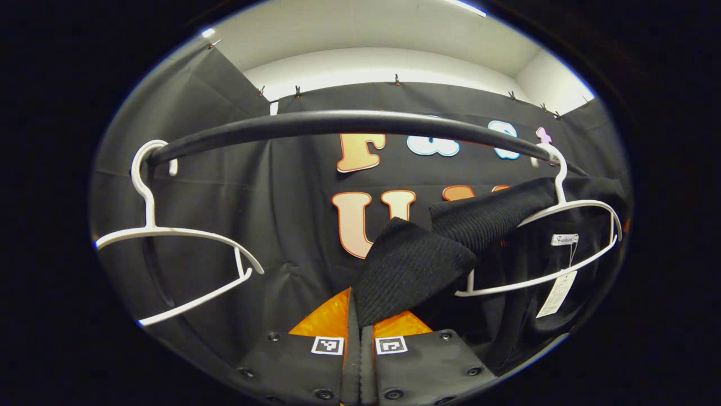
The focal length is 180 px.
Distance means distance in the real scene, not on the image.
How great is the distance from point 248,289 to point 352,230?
0.51 meters

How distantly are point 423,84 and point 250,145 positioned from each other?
0.97 m

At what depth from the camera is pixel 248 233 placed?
58.3 cm

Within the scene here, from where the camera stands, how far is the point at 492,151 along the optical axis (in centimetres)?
65.9

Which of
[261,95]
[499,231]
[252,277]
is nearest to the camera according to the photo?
[499,231]

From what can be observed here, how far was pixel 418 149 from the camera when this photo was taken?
73.9cm

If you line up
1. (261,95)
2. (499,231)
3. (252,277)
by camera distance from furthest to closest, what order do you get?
1. (261,95)
2. (252,277)
3. (499,231)

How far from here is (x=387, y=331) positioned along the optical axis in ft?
0.24

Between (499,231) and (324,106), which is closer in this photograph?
(499,231)

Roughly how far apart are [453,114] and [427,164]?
389mm

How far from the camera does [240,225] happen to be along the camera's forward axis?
552 millimetres

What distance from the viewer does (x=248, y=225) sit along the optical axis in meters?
0.59

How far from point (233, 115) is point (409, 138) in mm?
790

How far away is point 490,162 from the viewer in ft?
2.16

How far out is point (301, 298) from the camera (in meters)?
0.71

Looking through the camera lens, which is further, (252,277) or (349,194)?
(349,194)

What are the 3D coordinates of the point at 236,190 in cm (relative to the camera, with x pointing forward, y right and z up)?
(56.0, -45.8, 6.5)

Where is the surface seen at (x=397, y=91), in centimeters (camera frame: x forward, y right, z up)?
(76.1, 20.4, 69.1)

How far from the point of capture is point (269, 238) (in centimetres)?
67.7

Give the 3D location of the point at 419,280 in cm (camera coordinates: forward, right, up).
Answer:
(10.5, 3.9, -5.6)

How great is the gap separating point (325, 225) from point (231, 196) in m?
0.42

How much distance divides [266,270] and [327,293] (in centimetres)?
33.1
